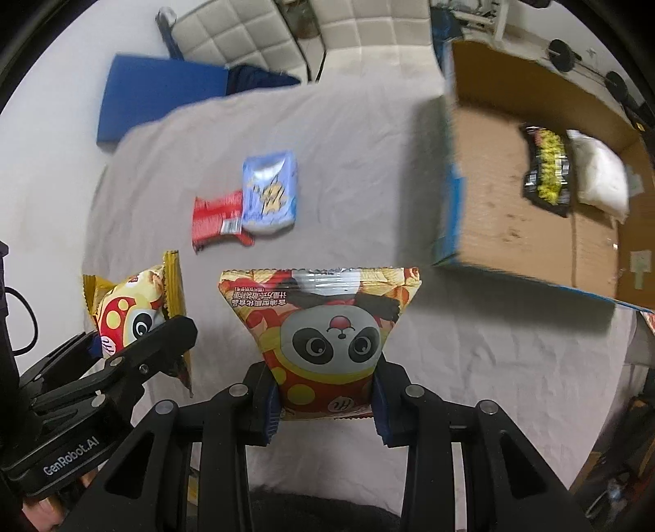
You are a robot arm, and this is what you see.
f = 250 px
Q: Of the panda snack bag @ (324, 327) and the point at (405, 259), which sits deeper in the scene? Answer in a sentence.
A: The more distant is the point at (405, 259).
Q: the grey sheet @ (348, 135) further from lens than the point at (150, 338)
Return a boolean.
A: True
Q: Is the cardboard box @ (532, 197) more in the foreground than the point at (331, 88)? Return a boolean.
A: True
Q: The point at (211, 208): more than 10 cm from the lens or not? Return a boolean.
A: True
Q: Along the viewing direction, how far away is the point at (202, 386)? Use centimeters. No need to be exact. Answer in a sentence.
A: It's 32 cm away.
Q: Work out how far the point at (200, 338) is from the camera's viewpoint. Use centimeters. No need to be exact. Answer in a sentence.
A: Its depth is about 32 cm.
